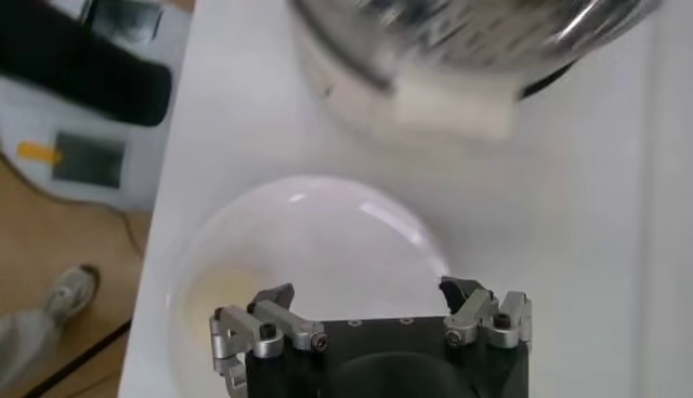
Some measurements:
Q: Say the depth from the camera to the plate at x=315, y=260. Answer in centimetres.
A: 40.6 centimetres
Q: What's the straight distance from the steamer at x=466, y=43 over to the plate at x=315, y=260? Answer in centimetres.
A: 26.9 centimetres
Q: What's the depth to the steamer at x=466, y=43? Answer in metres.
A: 0.227 metres
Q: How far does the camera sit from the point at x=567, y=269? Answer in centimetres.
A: 43.7 centimetres
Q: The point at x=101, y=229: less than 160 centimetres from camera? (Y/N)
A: Y
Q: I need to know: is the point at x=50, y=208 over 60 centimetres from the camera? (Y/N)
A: Y
